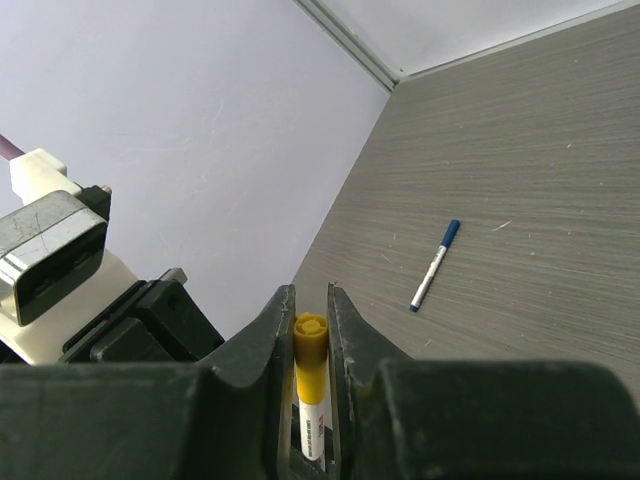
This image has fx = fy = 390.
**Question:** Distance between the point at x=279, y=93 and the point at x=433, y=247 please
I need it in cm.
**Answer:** 48.4

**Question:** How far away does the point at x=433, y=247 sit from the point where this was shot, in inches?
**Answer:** 22.0

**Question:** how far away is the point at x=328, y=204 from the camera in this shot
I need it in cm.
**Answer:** 91.6

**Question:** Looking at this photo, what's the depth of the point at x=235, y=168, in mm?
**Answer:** 804

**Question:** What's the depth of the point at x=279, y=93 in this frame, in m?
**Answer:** 0.825

